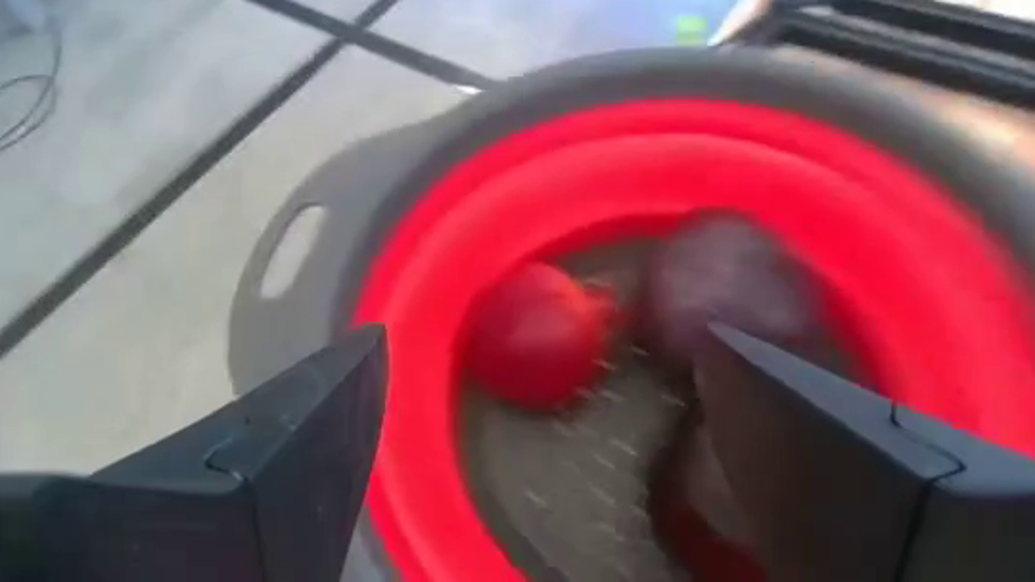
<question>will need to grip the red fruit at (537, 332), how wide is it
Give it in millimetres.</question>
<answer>roughly 44 mm</answer>
